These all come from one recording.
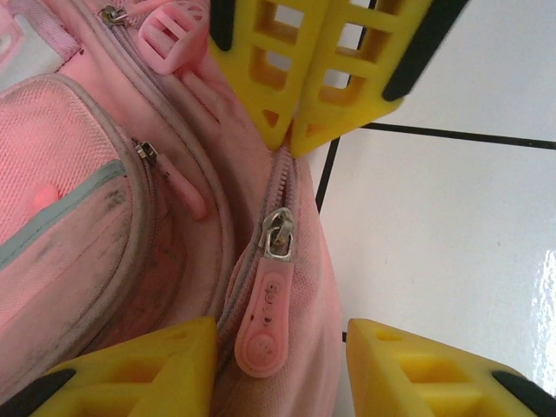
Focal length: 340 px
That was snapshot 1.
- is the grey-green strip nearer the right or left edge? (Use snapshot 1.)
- left
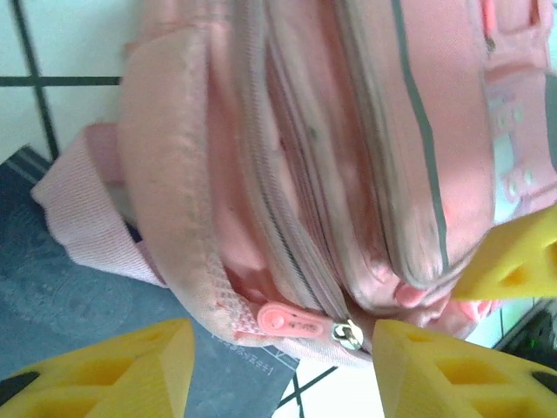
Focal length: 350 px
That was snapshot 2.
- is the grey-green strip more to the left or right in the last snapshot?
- right
